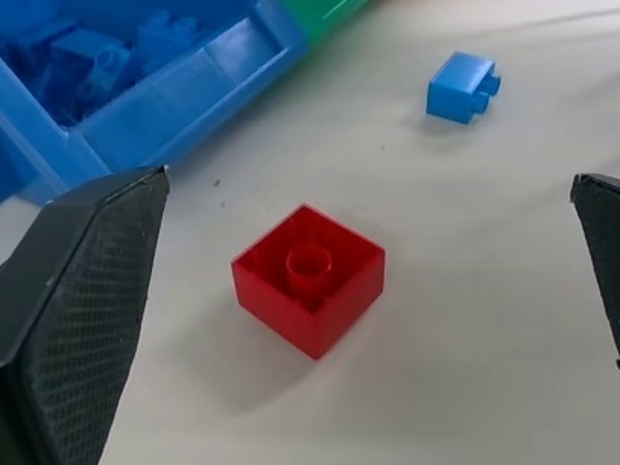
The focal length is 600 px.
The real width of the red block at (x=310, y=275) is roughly 1.4 in.
